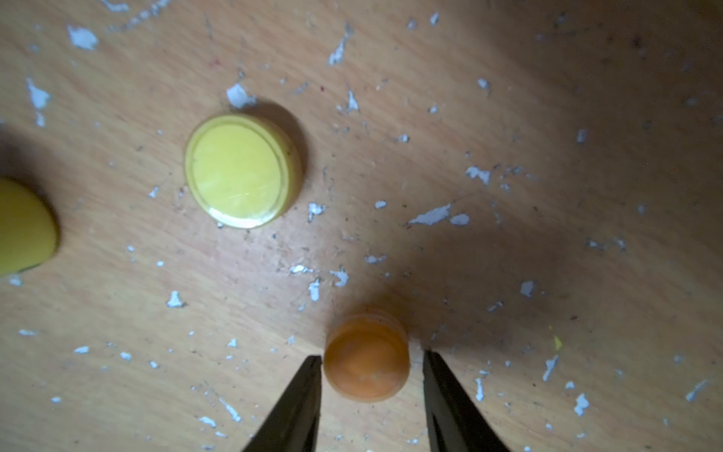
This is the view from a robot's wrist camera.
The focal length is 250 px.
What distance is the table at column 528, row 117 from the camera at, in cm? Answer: About 7.9cm
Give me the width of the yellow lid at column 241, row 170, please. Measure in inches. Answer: About 1.4in
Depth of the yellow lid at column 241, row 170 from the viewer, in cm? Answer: About 7.8cm
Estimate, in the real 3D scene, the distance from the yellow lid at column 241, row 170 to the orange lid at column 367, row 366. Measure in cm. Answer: About 7.4cm
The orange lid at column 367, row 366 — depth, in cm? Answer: About 8.8cm
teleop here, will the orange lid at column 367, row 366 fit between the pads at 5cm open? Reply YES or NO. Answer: YES
